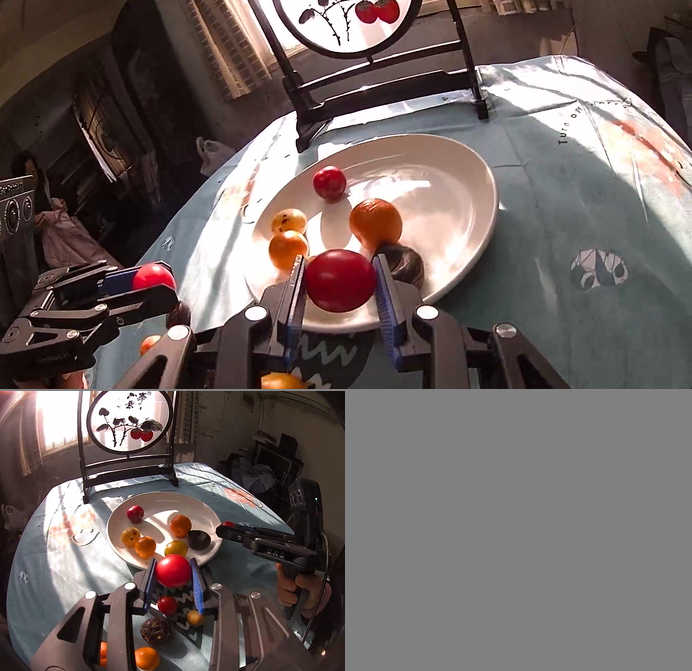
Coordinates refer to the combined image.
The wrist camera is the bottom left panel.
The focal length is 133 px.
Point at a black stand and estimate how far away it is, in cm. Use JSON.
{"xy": [129, 423], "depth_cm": 33.1}
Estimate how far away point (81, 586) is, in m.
0.183
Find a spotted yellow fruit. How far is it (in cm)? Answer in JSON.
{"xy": [130, 536], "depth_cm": 24.1}
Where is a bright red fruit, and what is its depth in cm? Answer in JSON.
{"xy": [173, 571], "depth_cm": 10.0}
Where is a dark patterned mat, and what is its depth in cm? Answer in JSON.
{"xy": [183, 597], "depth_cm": 20.0}
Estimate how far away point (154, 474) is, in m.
0.500
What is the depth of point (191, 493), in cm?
45.1
